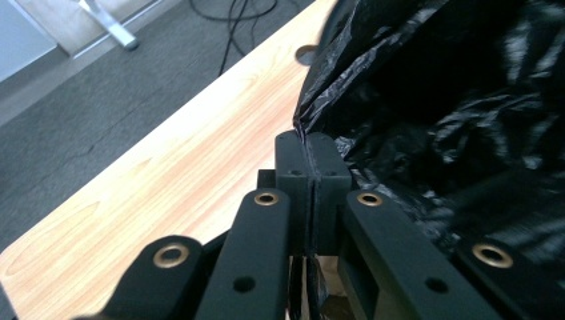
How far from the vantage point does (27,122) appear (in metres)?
1.28

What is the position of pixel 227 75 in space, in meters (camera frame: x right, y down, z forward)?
(-0.095, -0.146, 0.497)

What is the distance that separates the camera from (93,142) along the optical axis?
121.2cm

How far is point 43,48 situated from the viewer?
136.6cm

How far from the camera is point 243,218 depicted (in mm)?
71

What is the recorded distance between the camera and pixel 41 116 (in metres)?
1.29

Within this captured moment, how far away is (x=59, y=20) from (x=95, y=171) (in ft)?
3.32

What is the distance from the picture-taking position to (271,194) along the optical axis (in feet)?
0.27

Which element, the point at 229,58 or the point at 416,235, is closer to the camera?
the point at 416,235

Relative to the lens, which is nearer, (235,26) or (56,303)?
(56,303)

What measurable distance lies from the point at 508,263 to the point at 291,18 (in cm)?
158.0

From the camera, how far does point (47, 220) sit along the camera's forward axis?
40.8 cm

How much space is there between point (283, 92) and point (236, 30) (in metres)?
1.13

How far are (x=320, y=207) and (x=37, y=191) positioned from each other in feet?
4.70

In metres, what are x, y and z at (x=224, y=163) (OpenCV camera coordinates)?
(-0.085, 0.005, 0.426)

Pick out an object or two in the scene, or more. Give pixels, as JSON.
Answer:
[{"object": "bag", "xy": [453, 86]}]

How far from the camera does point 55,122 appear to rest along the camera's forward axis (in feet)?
4.17

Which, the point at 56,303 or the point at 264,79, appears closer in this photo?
the point at 56,303
